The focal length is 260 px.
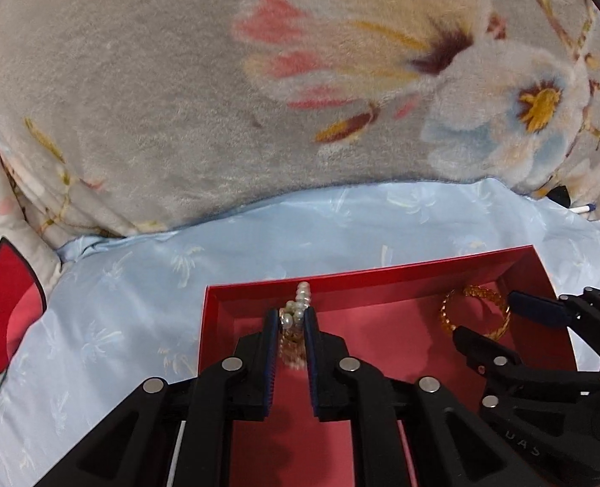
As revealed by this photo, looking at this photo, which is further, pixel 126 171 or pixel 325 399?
pixel 126 171

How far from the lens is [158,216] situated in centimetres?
25.9

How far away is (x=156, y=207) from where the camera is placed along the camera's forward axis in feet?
0.81

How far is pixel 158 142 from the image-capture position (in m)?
0.18

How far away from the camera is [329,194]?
0.809ft

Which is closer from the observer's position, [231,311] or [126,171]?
[231,311]

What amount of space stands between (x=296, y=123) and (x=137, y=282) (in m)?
0.20

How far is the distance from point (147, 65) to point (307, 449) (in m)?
0.28

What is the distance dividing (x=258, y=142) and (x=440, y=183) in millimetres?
184

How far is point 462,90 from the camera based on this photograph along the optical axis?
14.7 centimetres

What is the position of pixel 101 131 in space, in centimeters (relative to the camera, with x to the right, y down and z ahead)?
(-17.1, -9.8, 16.0)

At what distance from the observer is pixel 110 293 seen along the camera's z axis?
20.4 cm

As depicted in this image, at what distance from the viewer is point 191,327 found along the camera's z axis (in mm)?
186

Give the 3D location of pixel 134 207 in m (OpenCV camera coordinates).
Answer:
(-0.181, -0.040, 0.242)

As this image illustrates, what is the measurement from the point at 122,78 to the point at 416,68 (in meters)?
0.21

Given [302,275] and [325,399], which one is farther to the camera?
[302,275]

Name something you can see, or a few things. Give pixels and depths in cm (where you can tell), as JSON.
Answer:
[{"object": "pearl bracelet", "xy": [300, 306]}, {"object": "grey floral fleece blanket", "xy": [163, 99], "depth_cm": 15.2}, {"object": "gold chain bracelet", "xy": [475, 312]}, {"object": "shallow red box", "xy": [424, 274], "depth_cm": 15.3}]

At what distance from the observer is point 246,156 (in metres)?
0.21
